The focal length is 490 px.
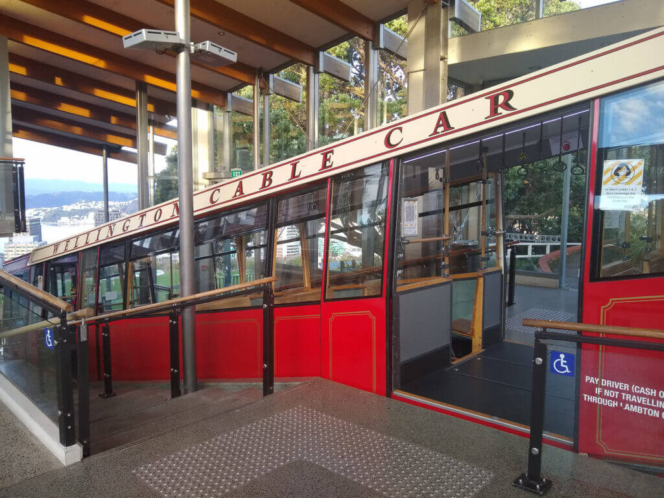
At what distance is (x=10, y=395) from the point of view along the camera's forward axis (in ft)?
11.2

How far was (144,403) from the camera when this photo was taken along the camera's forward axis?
15.9 ft

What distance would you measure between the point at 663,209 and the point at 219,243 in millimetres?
4187

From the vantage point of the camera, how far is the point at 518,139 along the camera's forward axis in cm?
441

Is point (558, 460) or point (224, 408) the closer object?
point (558, 460)

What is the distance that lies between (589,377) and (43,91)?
14.5m

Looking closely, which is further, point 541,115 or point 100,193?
point 100,193

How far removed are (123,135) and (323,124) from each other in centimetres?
1098

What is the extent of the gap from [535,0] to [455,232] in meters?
4.23

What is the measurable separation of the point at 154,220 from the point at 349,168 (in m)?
3.60

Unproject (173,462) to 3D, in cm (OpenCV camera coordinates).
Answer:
(-85, 114, 260)

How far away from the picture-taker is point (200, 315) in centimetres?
499

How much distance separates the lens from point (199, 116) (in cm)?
1198

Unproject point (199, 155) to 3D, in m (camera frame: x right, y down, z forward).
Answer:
(-3.19, -2.25, 11.72)

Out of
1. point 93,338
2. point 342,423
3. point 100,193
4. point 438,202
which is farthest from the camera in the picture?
point 100,193

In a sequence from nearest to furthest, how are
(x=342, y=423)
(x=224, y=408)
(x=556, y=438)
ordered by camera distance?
(x=556, y=438)
(x=342, y=423)
(x=224, y=408)

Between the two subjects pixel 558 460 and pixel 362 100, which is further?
pixel 362 100

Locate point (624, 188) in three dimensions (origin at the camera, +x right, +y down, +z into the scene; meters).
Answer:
(1.45, -0.30, 2.42)

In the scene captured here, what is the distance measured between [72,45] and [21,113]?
25.8ft

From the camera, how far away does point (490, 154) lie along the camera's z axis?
15.7 ft

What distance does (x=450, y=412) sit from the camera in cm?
326

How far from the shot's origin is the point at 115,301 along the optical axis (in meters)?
7.29

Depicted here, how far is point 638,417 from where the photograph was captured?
6.88ft
